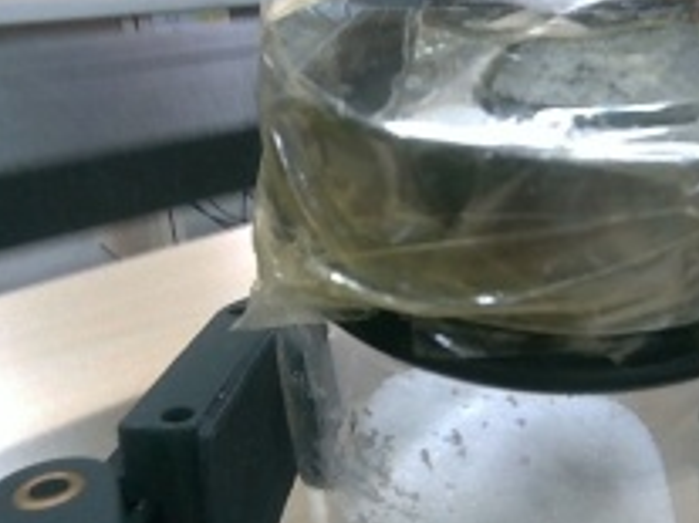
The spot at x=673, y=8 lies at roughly 0.070 metres from the camera.
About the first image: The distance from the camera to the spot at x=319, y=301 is 0.069 metres.
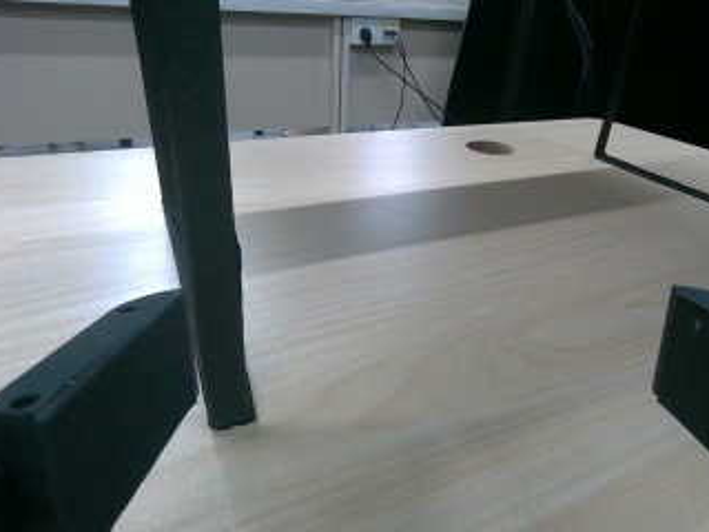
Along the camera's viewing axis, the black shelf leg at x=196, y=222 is 0.166 metres out.
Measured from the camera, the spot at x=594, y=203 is 0.481 metres away.
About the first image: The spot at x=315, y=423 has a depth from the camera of 0.081 metres.
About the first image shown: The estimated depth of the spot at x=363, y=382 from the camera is 0.071 metres.
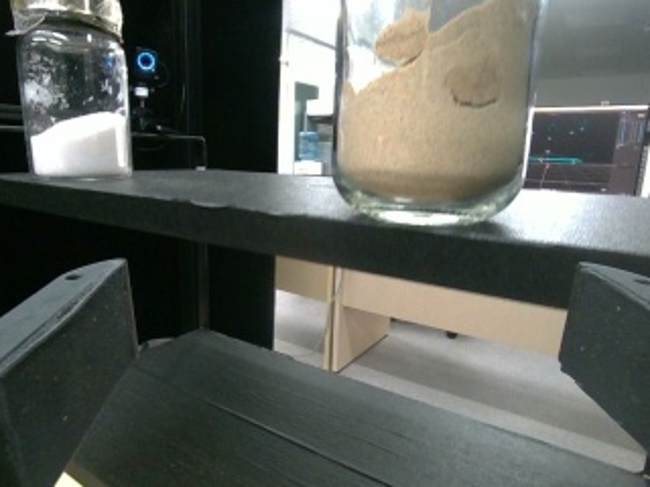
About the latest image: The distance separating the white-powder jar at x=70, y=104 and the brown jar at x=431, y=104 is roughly 0.208 metres.
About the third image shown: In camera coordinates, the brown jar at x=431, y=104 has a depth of 0.113 metres.
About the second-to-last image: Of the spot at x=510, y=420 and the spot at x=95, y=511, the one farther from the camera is the spot at x=510, y=420.
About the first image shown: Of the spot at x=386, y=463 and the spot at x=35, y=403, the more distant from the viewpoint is the spot at x=35, y=403.
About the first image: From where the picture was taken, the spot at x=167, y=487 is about 0.077 metres away.
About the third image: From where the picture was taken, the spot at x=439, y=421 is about 0.292 metres away.
